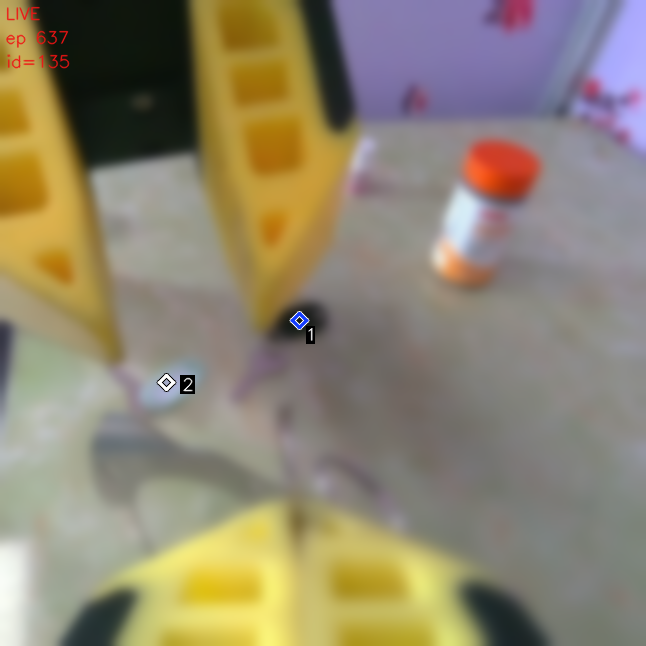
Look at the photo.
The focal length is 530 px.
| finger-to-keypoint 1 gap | 11.6 inches |
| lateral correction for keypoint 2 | left |
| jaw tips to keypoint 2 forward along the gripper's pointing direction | 8.9 inches |
